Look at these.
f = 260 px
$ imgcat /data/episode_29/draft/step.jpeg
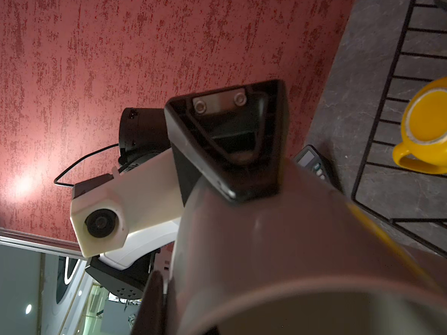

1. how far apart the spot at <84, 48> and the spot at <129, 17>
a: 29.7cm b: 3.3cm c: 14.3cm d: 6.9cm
c: 14.3cm
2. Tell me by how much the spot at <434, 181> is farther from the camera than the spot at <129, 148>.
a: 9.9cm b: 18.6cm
b: 18.6cm
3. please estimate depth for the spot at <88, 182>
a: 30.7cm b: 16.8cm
b: 16.8cm
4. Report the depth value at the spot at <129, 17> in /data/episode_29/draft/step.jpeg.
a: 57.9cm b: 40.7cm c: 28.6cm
a: 57.9cm
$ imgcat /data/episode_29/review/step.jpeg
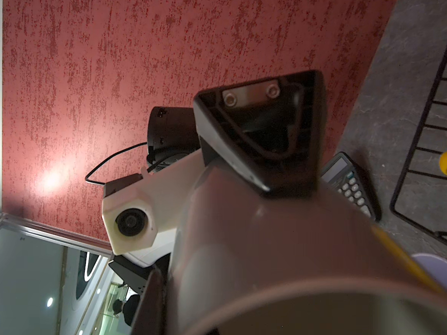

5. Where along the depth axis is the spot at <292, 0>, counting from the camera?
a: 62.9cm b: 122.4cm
a: 62.9cm
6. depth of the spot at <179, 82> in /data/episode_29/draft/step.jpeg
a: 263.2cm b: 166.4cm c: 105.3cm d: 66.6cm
d: 66.6cm
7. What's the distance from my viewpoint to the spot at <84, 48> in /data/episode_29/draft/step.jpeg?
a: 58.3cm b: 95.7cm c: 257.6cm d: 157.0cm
a: 58.3cm
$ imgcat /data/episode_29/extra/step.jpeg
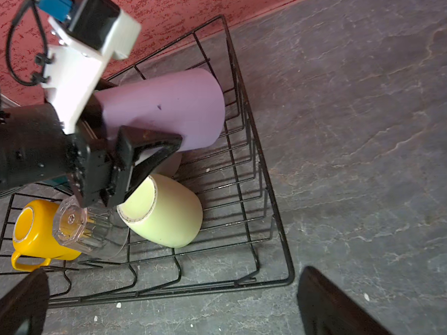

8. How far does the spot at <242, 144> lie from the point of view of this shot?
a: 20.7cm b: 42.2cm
b: 42.2cm
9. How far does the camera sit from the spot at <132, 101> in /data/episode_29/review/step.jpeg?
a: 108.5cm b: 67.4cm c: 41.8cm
b: 67.4cm
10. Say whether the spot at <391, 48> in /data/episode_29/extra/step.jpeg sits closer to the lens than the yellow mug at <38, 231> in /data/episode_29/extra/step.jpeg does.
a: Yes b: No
b: No
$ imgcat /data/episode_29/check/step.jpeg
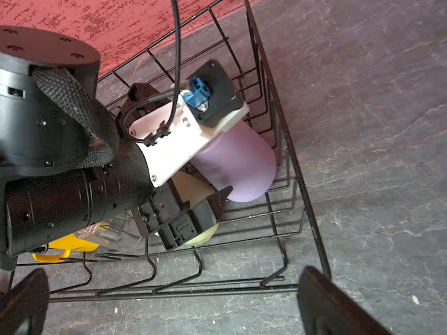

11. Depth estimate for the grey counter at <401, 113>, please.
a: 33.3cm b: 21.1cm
a: 33.3cm
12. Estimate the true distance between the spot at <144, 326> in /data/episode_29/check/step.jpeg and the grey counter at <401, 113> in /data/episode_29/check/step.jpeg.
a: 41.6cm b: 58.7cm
a: 41.6cm
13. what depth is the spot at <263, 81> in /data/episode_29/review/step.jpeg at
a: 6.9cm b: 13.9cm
b: 13.9cm
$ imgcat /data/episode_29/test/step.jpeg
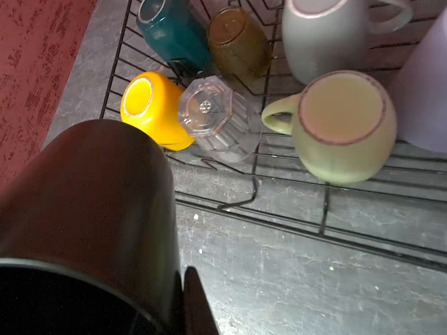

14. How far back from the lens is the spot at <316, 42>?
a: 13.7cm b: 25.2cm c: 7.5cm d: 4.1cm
b: 25.2cm
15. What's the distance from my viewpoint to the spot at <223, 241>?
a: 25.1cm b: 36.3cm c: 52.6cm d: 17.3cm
b: 36.3cm
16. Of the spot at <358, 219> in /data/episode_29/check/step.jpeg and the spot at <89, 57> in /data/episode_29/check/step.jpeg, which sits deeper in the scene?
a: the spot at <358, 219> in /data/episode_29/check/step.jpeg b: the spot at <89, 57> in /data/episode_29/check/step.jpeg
a: the spot at <358, 219> in /data/episode_29/check/step.jpeg
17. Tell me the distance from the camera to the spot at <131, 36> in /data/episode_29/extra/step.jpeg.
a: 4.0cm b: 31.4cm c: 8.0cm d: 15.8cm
d: 15.8cm
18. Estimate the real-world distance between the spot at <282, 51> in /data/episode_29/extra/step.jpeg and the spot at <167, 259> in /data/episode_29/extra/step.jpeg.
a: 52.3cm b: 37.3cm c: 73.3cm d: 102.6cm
b: 37.3cm
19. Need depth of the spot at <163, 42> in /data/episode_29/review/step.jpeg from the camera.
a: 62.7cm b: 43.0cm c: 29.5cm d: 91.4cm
a: 62.7cm
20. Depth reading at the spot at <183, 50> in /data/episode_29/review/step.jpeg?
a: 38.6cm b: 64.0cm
b: 64.0cm
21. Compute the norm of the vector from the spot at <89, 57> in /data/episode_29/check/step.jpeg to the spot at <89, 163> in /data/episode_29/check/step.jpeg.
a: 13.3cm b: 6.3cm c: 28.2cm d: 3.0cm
b: 6.3cm
